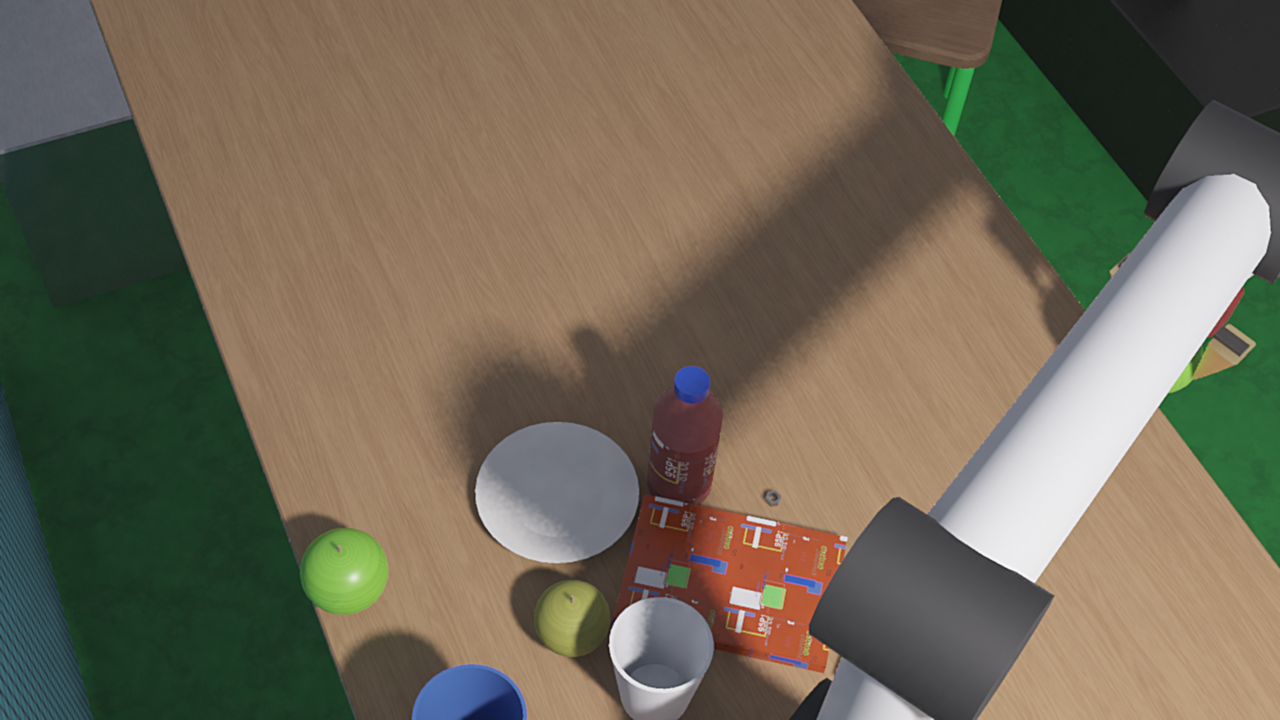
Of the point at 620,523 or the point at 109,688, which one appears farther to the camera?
the point at 109,688

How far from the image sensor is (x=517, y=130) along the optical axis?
173.7cm

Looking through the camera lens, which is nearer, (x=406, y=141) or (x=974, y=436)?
(x=974, y=436)

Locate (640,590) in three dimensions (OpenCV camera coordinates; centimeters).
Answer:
(0.0, 20.3, 140.4)

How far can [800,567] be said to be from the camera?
1.424m

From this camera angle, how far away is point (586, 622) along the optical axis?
1.340 metres

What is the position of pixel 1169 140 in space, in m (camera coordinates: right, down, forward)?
(0.931, -0.386, 2.805)

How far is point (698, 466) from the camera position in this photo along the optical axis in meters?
1.414

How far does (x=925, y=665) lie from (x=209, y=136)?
1083 mm

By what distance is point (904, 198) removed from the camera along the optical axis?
1706 millimetres

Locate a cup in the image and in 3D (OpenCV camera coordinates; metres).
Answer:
[659, 657], at (0.017, 0.255, 1.369)

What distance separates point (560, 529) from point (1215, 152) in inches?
25.30

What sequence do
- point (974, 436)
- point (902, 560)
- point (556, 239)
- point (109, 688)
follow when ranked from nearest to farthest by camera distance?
1. point (902, 560)
2. point (974, 436)
3. point (556, 239)
4. point (109, 688)

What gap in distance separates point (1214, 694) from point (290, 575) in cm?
144.5

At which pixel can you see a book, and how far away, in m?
[735, 577], 1.416 m

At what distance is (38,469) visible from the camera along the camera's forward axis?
249.1cm

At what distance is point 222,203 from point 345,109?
0.588 ft

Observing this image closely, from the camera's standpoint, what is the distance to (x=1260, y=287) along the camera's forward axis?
9.254ft

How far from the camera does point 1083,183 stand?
294.5 cm
